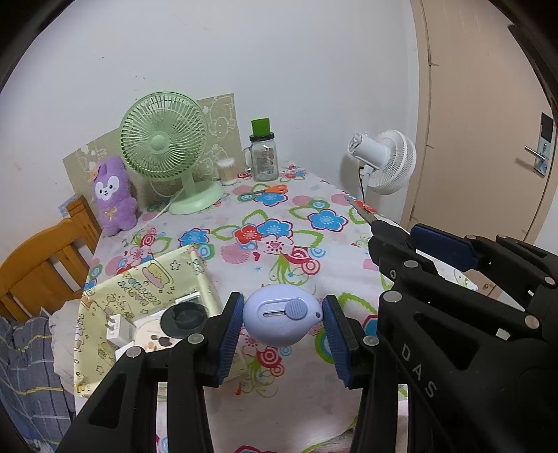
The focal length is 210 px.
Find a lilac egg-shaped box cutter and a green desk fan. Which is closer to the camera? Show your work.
Lilac egg-shaped box cutter: pixel (281, 319), depth ≈ 10.9 cm
Green desk fan: pixel (164, 139), depth ≈ 35.8 cm
Comparison: 10.9 < 35.8
Closer to the camera: lilac egg-shaped box cutter
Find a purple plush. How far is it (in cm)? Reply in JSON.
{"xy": [112, 195], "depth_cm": 44.4}
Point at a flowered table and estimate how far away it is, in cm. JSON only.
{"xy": [265, 230], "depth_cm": 43.5}
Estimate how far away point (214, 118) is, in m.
0.564
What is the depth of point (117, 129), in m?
0.421
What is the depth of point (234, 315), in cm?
9.7
